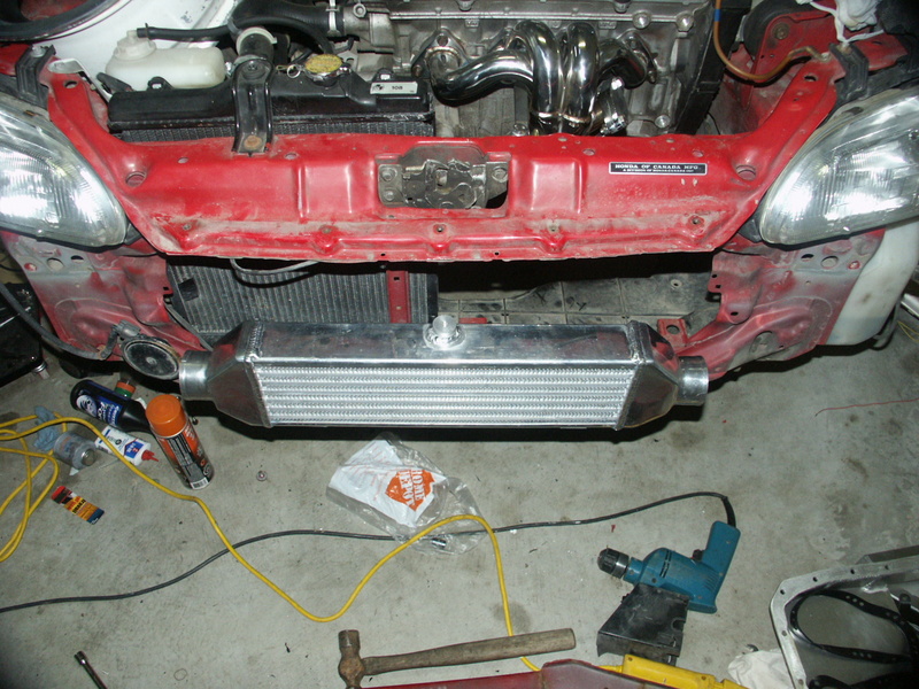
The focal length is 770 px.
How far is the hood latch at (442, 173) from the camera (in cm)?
86.9
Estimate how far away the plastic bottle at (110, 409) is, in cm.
143.1
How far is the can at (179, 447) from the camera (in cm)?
131.2
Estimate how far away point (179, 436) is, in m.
1.28
